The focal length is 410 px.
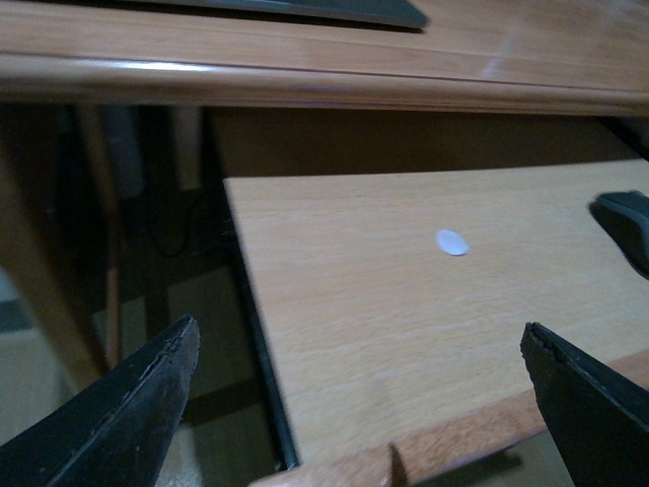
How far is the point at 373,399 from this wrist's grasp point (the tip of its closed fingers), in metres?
0.114

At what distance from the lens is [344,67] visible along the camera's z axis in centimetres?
25.0

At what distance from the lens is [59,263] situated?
0.329 metres

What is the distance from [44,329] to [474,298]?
0.365 metres

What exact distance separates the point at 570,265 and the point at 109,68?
0.333 metres

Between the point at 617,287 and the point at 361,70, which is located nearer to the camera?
the point at 361,70

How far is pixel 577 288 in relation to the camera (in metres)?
0.296

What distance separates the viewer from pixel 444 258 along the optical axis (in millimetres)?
281

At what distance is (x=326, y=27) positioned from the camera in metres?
0.279

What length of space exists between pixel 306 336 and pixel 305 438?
0.052 meters

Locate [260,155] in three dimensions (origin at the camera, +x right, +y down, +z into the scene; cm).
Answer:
(-4.6, -6.8, 29.5)

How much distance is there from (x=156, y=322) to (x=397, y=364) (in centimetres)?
76.4

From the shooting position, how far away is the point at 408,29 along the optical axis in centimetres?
31.9

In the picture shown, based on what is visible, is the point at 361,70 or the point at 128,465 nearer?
the point at 128,465

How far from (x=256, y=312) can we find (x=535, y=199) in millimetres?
277

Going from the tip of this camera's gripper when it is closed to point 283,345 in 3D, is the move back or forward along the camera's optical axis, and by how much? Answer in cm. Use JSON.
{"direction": "forward", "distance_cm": 10.4}

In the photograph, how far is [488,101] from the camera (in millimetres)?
303

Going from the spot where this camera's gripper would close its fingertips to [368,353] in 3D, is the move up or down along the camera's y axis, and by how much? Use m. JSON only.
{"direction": "down", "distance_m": 0.035}

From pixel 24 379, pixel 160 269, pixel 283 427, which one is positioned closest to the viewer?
pixel 283 427

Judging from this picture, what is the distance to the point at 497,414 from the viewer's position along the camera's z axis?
0.194 metres

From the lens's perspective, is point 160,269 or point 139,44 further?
point 160,269

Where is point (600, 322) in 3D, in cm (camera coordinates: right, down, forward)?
(19.3, 5.1, 27.9)

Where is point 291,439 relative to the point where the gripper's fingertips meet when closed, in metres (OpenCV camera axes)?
(-0.023, 0.062, 0.075)

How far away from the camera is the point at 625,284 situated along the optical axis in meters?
0.312

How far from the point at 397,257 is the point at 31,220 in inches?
9.73

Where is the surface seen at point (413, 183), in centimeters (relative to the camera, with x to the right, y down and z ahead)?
(7.2, -5.3, 32.7)

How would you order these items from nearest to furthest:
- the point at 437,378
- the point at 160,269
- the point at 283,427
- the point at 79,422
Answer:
the point at 79,422 < the point at 283,427 < the point at 437,378 < the point at 160,269
